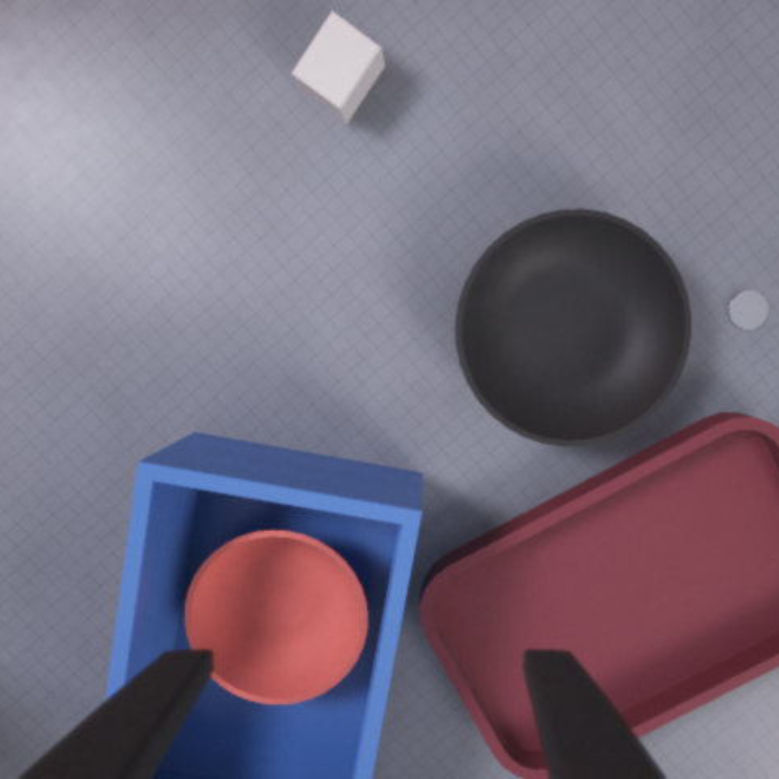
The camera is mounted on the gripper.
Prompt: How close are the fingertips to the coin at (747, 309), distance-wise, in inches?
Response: 12 in

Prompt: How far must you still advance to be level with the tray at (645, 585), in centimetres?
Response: 23 cm

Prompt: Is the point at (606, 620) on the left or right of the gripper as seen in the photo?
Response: right

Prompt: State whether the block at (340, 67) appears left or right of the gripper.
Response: left

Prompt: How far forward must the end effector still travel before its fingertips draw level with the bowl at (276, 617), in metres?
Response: 0.23 m

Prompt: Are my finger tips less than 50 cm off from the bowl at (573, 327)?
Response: yes

